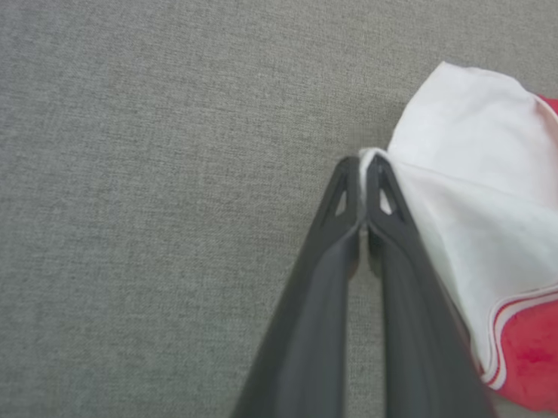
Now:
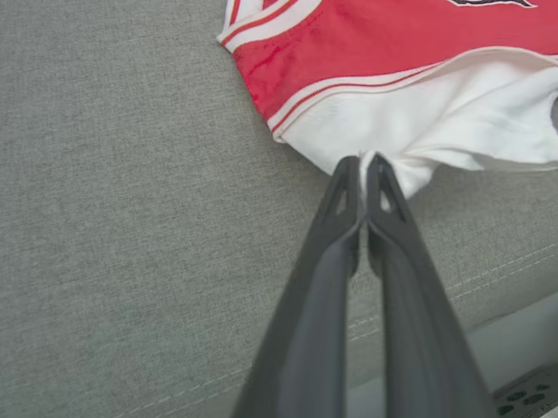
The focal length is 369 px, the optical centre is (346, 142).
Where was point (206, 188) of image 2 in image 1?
[222, 348]
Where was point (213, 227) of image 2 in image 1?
[212, 407]
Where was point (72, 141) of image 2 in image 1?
[84, 224]
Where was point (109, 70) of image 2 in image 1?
[165, 141]
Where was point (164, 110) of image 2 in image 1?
[209, 219]
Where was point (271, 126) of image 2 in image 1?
hidden
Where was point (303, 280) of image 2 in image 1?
on the gripper
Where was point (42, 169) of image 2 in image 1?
[33, 252]
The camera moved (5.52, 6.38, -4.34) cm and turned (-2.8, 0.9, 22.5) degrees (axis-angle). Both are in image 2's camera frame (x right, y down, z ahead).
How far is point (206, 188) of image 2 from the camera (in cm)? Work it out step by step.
Match in image 1: (222, 348)
Lens distortion: small
Without the rotation = (222, 348) rotated by (2.8, -0.9, -22.5) degrees = (302, 358)
Disparity in y = 358 - 188 = 170 px
Pixels from centre = 358 - 142 = 216 px
Depth = (focal length · move down - pixels from centre · move ahead) / disparity = (369 · 6.38 - 216 · (-4.34)) / 170 = (2354.22 - (-937.44)) / 170 = 3291.66 / 170 = 19.4 cm
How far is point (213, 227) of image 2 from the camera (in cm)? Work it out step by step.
Match in image 1: (212, 407)
Lens distortion: too large to triangulate
Depth by eye ≈ 18.5 cm
